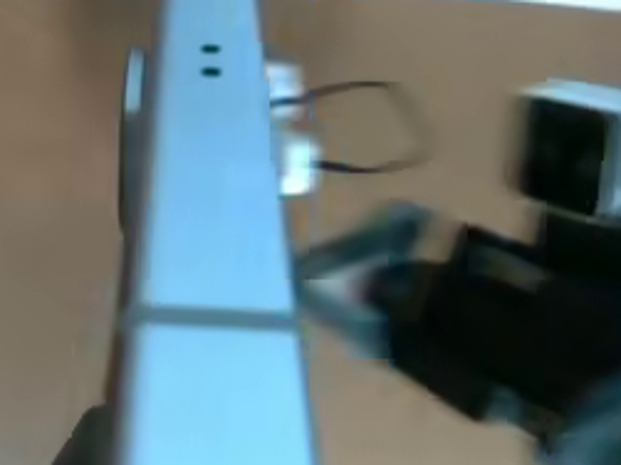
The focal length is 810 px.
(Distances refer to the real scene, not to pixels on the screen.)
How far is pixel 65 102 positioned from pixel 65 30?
0.032 meters

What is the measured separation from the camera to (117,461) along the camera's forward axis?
0.063 m

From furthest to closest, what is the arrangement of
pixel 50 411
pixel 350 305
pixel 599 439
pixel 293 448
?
pixel 50 411, pixel 350 305, pixel 599 439, pixel 293 448

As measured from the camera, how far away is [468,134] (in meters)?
1.068

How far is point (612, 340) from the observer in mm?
294

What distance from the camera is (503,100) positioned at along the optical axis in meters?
1.065

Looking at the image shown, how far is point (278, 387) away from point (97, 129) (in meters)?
0.337

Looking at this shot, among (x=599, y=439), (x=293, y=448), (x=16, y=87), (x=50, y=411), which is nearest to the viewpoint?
(x=293, y=448)

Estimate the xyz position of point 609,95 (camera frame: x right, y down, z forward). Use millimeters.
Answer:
(102, -49, 303)

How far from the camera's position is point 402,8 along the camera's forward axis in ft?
3.562

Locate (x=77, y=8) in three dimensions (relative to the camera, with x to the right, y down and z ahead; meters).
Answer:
(-0.101, -0.097, 0.333)

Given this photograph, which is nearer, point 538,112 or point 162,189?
point 162,189

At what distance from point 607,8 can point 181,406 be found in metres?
1.096

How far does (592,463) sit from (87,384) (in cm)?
28.5

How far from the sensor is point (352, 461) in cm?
107.3

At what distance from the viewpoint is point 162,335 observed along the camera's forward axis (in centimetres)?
7.2

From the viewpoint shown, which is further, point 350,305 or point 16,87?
point 350,305

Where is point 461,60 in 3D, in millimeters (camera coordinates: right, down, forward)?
(187, -223, 1074)

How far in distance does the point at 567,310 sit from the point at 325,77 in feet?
2.705

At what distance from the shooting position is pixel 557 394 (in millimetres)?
309

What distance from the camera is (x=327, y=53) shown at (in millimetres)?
1094

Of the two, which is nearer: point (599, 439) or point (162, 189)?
point (162, 189)

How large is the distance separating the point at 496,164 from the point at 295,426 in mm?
1023
